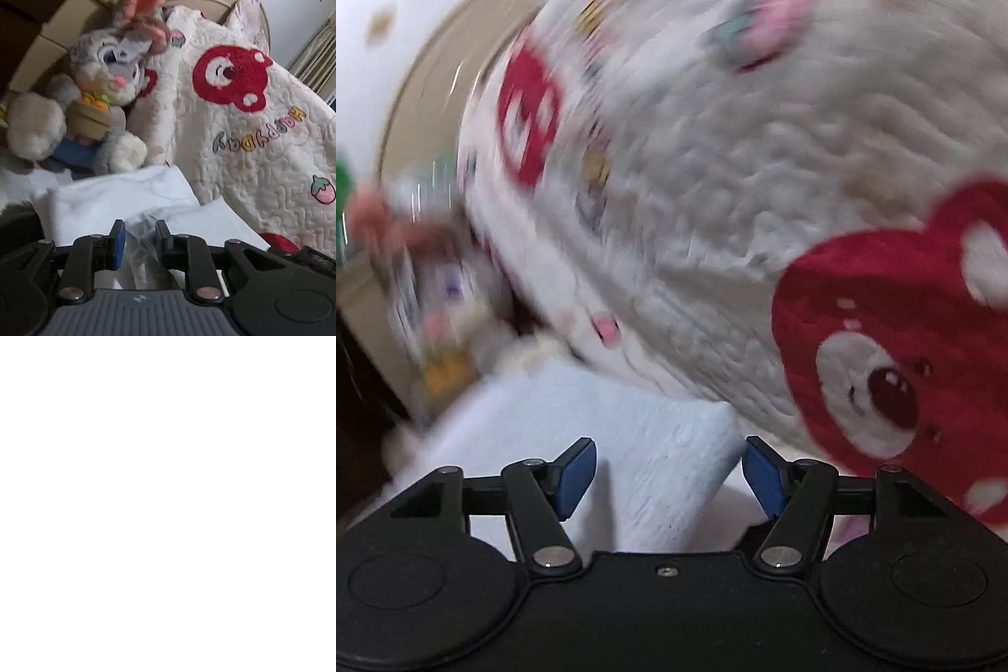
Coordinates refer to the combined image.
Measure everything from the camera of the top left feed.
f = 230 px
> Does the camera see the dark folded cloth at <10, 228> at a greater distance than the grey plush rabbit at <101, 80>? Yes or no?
No
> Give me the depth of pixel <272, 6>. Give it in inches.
Approx. 48.6 in
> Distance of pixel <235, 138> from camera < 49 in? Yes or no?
Yes
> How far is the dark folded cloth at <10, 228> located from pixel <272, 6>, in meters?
Approx. 1.826 m
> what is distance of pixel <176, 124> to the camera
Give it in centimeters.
Approx. 58.8 cm
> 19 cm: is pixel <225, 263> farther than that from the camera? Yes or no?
No
